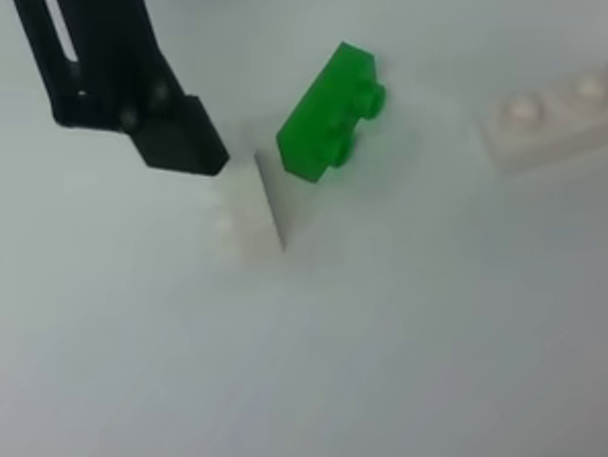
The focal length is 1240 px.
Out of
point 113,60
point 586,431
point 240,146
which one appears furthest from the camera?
point 240,146

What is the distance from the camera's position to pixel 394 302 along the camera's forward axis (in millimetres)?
285

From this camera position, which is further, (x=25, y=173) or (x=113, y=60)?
(x=25, y=173)

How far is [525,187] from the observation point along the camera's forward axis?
295 millimetres

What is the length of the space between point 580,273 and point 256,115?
0.089 metres

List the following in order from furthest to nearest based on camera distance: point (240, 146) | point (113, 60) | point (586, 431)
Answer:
1. point (240, 146)
2. point (586, 431)
3. point (113, 60)

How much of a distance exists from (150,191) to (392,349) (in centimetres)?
7.5

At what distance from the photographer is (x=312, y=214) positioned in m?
0.300

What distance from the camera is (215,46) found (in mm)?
329

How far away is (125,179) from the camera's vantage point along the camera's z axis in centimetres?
31.3

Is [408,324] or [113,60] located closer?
[113,60]

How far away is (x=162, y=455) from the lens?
276mm

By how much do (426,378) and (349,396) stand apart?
0.68 inches

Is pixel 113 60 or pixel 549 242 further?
pixel 549 242

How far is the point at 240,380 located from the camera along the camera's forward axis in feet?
0.925

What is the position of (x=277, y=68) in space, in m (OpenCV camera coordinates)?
(-0.007, -0.042, 0.322)

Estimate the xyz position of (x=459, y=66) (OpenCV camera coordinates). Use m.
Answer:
(0.039, -0.041, 0.314)

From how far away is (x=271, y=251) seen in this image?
29.7 centimetres

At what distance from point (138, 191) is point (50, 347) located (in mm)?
45

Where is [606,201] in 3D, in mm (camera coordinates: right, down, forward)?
(69, -6, 290)

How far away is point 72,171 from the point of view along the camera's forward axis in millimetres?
317

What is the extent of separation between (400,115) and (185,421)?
0.092 meters

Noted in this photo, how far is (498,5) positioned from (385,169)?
2.19 inches
